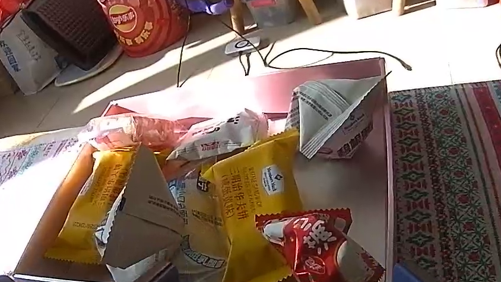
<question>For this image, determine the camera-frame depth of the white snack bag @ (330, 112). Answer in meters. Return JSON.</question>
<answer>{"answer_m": 0.286}</answer>
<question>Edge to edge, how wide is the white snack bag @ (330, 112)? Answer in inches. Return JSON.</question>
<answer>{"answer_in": 2.4}</answer>
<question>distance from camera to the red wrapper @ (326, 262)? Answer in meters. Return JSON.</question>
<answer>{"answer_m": 0.192}</answer>
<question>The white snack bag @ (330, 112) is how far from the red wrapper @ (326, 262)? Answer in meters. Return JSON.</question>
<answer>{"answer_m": 0.122}</answer>
